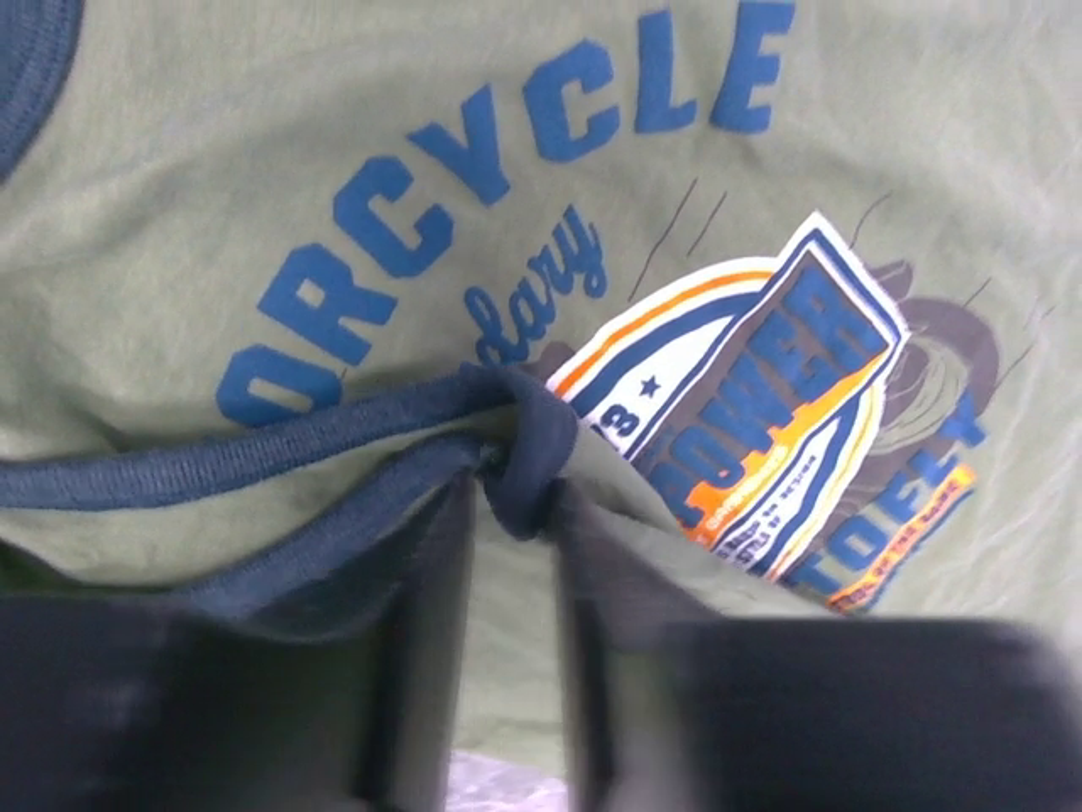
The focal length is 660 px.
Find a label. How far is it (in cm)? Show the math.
Location: (737, 384)
Edge pixels: (654, 487), (874, 282)
Span in the image = √((874 - 654)² + (487 - 282)²) = 301 px
True span ≈ 9.1 cm
Depth = focal length × true span / span in the image = 660 × 9.1 / 301 = 20.0 cm
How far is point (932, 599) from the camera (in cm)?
28.9
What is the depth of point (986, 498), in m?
0.267
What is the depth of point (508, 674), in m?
0.227
